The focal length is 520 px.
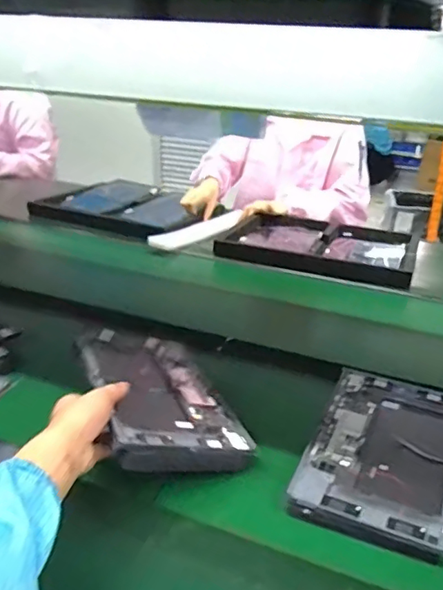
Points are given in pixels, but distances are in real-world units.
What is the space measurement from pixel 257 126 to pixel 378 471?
725 millimetres

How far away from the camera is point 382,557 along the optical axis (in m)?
0.483

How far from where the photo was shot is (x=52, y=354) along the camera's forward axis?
0.735m

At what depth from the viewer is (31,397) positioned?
2.142 ft

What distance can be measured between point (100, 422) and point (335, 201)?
1.108 metres

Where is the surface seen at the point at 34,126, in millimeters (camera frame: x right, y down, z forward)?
(-834, -758, 2418)

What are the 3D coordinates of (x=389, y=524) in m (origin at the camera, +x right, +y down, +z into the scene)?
(0.166, 0.226, 0.504)

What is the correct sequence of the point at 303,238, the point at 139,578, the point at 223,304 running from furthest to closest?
1. the point at 303,238
2. the point at 223,304
3. the point at 139,578

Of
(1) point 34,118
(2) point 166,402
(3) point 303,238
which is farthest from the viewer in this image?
(1) point 34,118

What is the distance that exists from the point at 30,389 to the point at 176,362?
0.610 ft

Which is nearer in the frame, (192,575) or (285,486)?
(192,575)

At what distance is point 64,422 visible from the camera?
0.485 meters

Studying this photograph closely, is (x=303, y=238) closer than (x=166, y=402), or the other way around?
(x=166, y=402)

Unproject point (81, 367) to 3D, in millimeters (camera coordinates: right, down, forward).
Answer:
(-166, 86, 645)

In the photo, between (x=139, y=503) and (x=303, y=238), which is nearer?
(x=139, y=503)

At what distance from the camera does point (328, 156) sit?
1500 millimetres

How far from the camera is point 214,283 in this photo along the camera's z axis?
119.0 cm

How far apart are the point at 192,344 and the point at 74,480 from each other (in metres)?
0.350

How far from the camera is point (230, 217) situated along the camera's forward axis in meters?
1.372

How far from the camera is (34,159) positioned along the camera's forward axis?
7.701ft

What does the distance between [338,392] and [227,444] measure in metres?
0.181

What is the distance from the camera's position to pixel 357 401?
26.30 inches

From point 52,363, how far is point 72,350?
0.047m
